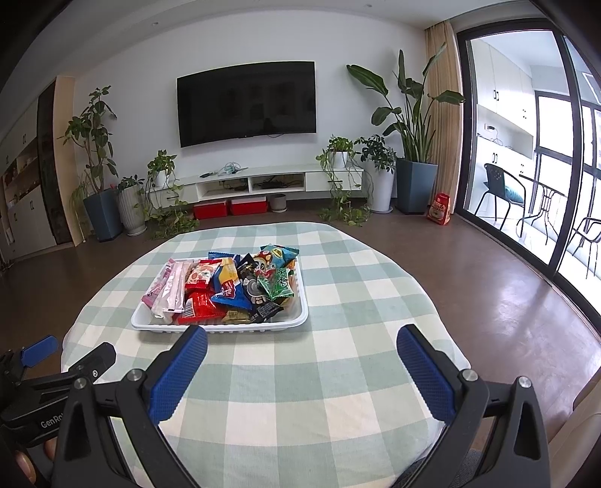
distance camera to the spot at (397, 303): 0.358m
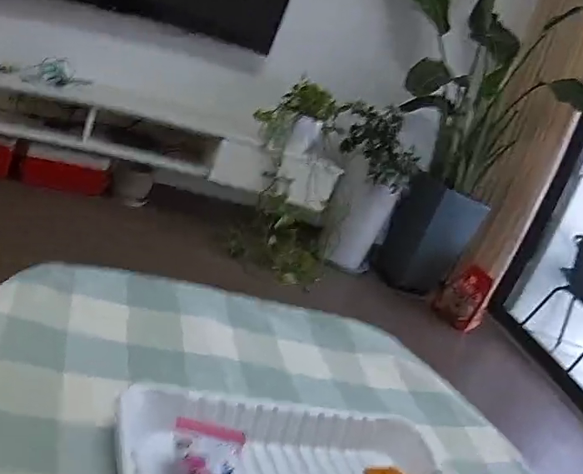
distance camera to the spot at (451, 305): 2.362m
